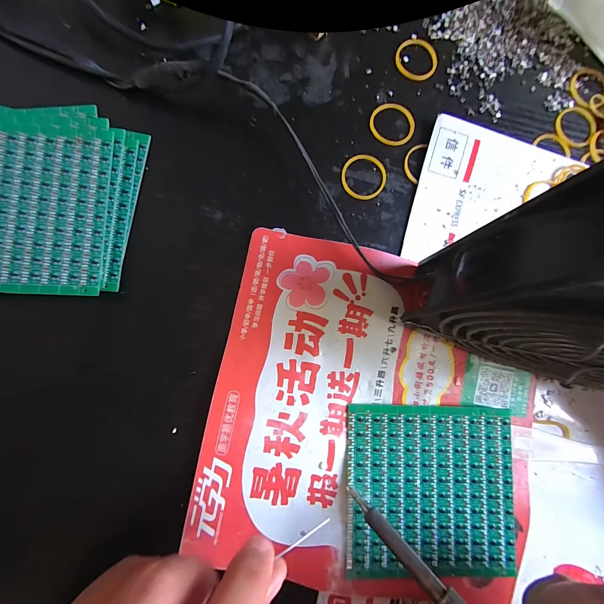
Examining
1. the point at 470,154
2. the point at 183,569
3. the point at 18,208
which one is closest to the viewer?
the point at 183,569

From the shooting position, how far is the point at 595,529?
0.182 meters

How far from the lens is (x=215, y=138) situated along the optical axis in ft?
0.606

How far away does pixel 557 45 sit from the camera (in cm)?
21.0

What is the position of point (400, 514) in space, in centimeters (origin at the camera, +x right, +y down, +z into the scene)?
(5.8, 12.4, 16.6)

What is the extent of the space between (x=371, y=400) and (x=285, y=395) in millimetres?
53

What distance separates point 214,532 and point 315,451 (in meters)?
0.071

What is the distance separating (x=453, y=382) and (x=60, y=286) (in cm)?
23.3

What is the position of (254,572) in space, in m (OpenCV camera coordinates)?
(-0.018, 0.104, 0.110)

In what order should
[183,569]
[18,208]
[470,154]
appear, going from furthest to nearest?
1. [470,154]
2. [18,208]
3. [183,569]

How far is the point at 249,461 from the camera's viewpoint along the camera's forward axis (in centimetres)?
16.3

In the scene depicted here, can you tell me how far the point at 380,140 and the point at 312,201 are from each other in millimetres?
65

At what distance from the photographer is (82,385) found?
159mm

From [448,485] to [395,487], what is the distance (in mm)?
32

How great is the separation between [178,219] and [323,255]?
0.303 feet

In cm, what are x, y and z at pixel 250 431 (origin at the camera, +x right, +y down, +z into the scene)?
(-3.0, 7.4, 16.3)

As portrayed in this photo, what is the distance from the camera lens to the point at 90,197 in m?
0.157

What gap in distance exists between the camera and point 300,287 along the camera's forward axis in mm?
178

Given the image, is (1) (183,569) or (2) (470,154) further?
(2) (470,154)

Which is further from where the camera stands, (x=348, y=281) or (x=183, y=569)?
(x=348, y=281)

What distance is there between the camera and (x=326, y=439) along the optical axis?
168 mm

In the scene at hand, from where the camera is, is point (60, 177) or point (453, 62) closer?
point (60, 177)

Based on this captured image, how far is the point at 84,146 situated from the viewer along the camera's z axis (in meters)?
0.159
